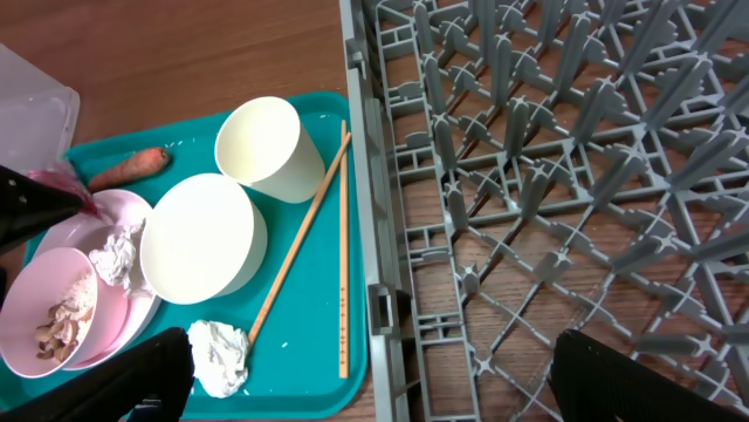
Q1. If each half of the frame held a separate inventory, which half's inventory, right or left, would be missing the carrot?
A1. Right.

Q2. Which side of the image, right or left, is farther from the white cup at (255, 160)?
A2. Right.

